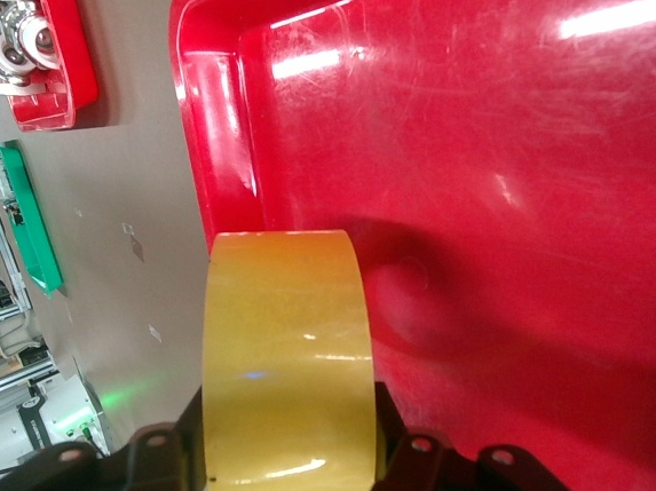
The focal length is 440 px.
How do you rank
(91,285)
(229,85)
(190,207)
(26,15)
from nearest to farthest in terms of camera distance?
(229,85), (190,207), (26,15), (91,285)

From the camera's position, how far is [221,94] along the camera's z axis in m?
0.24

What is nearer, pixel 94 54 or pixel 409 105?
pixel 409 105

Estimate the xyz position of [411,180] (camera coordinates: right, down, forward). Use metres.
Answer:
(0.034, -0.026, 0.179)

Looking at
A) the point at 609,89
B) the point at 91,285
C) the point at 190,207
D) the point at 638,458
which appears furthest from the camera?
the point at 91,285

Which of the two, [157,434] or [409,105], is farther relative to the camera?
[409,105]

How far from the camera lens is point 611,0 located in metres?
0.11

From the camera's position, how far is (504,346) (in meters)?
0.17

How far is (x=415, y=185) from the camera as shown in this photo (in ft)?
0.58

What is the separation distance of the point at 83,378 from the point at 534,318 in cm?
127.0

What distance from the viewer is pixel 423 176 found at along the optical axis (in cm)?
17.4

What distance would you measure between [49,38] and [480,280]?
1.392 feet

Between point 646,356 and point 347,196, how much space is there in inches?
5.08

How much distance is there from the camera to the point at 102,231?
566mm

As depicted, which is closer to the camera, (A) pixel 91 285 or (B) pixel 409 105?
(B) pixel 409 105

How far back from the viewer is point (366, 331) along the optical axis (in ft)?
0.43

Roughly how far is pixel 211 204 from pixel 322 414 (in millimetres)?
161

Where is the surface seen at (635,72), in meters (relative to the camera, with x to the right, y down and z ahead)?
(0.080, -0.045, 0.114)

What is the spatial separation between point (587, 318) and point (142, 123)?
351 millimetres

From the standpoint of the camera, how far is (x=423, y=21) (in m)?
0.15

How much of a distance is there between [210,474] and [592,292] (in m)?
0.13

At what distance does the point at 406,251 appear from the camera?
191 millimetres

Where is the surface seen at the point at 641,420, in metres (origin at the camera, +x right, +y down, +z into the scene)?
(0.099, 0.056, 0.139)
